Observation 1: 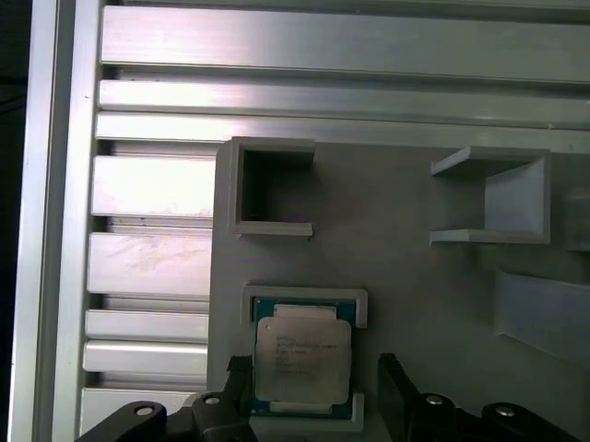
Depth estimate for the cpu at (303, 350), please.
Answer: About 6.5 inches
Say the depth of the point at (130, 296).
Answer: About 7.4 inches
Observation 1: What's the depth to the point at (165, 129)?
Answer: About 7.5 inches
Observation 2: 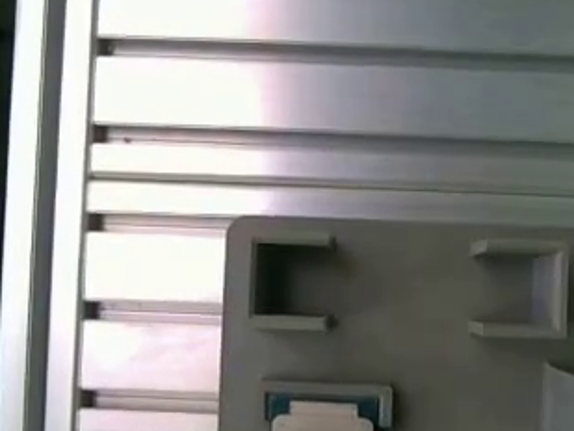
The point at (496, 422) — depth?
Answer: About 12.2 inches
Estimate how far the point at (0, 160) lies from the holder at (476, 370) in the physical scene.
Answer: About 42.9 inches
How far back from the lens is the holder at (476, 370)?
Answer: About 12.3 inches
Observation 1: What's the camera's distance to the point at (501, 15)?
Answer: About 7.6 inches
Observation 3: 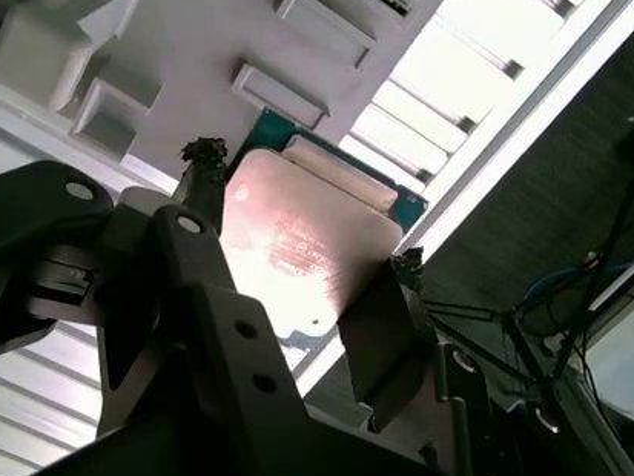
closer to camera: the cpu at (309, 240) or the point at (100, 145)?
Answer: The cpu at (309, 240)
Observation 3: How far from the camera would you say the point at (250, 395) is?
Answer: About 2.9 inches
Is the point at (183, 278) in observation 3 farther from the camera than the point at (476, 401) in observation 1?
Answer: No
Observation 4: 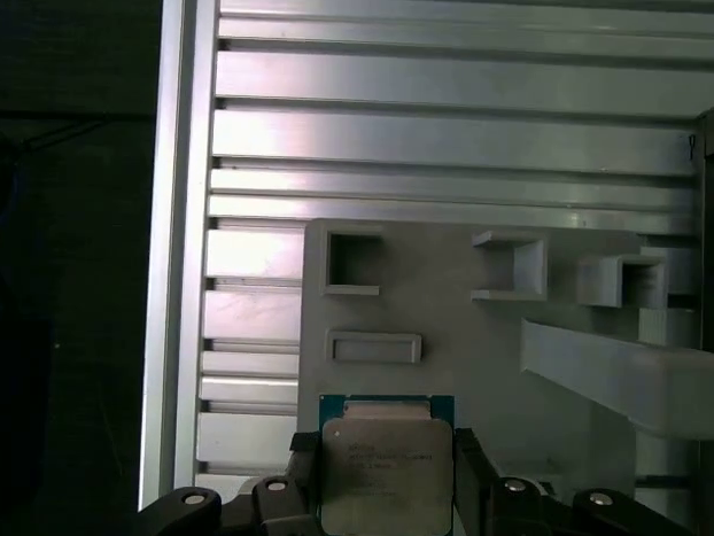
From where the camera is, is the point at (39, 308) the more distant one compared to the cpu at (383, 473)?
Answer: Yes
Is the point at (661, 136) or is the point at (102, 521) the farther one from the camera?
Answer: The point at (102, 521)
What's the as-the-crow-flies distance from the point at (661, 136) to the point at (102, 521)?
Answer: About 54.0 inches
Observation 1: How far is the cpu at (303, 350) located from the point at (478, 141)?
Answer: About 5.4 inches
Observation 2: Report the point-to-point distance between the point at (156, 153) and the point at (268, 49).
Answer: About 2.7 inches
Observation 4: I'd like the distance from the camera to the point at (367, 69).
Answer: About 11.9 inches
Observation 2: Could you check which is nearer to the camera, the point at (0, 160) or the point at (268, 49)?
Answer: The point at (268, 49)
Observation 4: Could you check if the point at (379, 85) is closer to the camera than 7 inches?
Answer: No
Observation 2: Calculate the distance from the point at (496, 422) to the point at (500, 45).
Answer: About 6.7 inches
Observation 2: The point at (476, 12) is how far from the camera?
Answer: About 13.2 inches
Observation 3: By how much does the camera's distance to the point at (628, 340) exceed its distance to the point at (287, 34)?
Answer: About 41.2 inches
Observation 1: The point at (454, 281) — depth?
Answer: About 7.1 inches
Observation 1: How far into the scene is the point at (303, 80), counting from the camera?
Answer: About 7.5 inches
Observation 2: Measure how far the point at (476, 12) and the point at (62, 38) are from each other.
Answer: About 7.5 inches
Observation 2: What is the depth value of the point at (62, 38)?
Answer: About 14.0 inches
